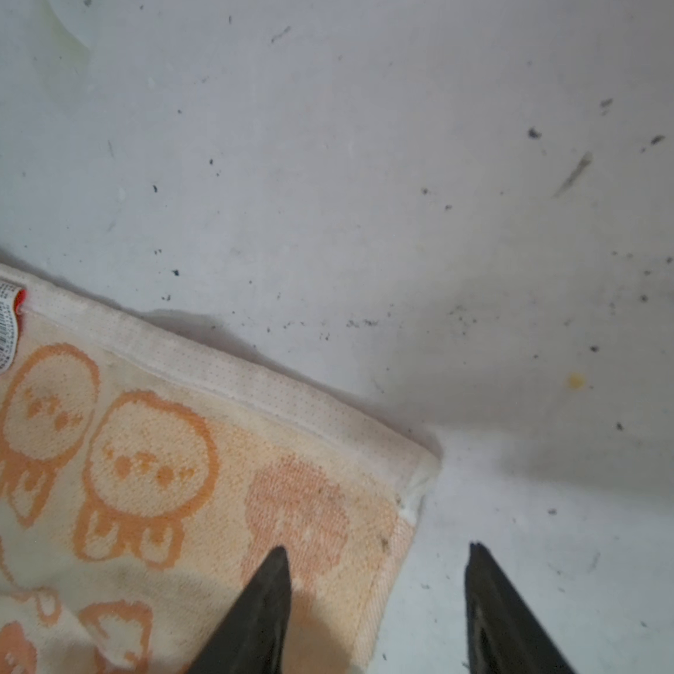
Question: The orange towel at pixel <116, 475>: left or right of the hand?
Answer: left

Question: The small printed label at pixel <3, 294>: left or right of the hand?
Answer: left

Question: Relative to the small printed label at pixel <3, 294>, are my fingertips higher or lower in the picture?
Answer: lower

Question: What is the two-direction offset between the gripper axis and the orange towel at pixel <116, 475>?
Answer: 0.102 meters left, then 0.026 meters down

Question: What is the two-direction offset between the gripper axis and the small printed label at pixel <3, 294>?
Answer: 0.166 meters left, then 0.026 meters up

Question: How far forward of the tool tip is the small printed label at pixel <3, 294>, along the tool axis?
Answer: about 0.107 meters

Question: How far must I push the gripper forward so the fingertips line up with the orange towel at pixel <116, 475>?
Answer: about 0.057 meters

